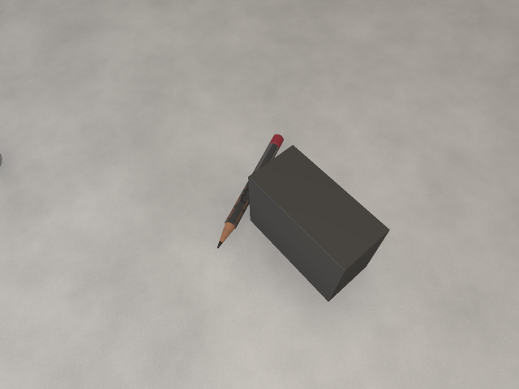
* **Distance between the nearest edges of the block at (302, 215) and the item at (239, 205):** 0.5 centimeters
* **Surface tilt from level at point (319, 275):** 90 degrees
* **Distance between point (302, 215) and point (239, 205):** 6.7 centimeters
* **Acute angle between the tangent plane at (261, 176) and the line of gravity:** 90 degrees
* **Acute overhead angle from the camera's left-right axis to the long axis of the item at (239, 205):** 65 degrees
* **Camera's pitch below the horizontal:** 59 degrees
